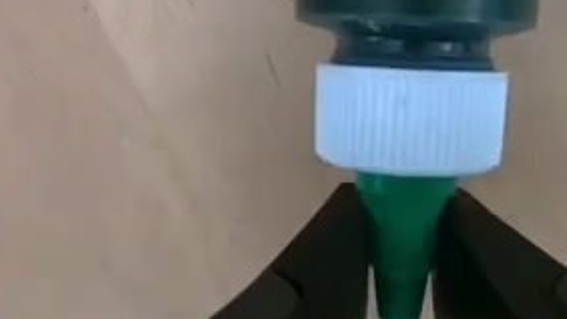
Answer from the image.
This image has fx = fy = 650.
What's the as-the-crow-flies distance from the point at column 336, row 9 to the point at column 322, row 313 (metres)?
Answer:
Roughly 0.041 m in a straight line.
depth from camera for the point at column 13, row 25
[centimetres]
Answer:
The point at column 13, row 25 sits about 13.3 cm away.
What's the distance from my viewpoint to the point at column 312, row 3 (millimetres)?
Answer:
It's roughly 90 mm from the lens.
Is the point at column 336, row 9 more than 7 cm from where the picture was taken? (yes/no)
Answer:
Yes
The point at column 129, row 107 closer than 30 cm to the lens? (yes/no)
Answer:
Yes
